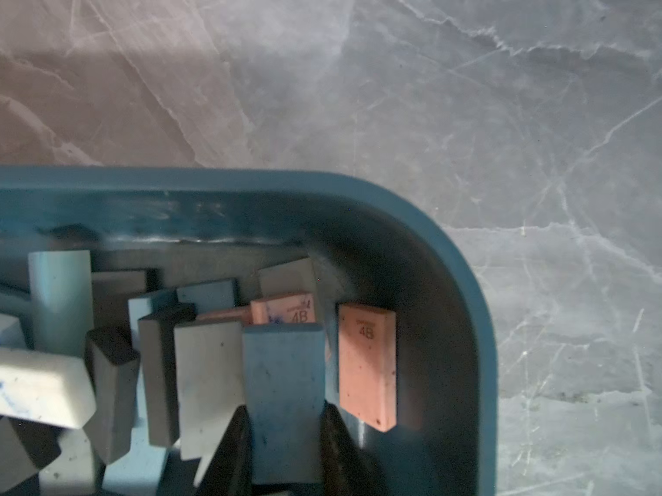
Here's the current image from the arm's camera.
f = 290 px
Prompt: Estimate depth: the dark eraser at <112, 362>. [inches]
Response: 4.2in

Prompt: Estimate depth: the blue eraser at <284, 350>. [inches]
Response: 3.4in

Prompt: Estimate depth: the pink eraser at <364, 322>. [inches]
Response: 4.8in

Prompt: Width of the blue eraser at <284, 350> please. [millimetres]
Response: 23mm

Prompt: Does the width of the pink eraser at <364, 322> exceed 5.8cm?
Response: nope

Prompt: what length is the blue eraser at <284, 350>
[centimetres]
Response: 4.5cm

